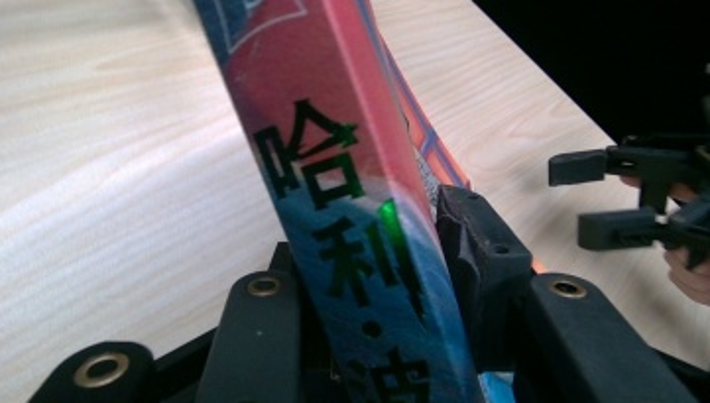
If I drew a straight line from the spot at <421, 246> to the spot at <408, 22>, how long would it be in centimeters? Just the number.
40.3
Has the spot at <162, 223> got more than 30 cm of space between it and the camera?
No
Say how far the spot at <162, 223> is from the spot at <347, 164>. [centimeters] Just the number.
18.1
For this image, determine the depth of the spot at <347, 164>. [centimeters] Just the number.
6.6
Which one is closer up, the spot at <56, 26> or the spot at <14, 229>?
spot at <14, 229>
